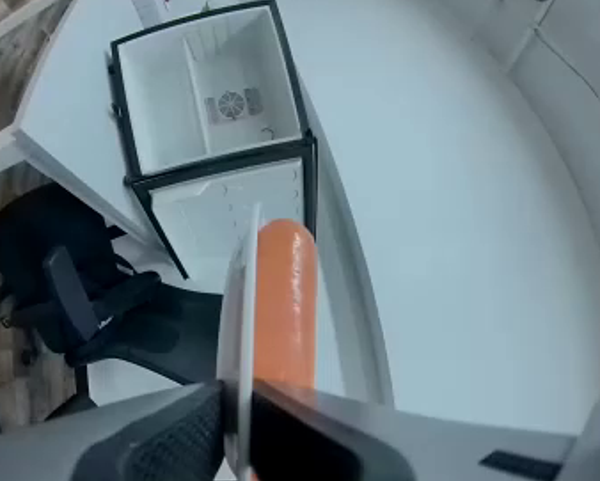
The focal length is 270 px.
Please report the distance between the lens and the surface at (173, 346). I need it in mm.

Approximately 770 mm.

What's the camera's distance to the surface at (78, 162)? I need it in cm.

Roughly 38.1 cm.

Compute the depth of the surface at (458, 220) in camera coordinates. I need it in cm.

Roughly 126.9 cm.

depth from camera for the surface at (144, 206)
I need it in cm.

About 58.4 cm from the camera.

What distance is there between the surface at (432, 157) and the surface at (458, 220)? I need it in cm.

Estimated: 38.1 cm.

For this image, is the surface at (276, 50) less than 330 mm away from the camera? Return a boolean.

false

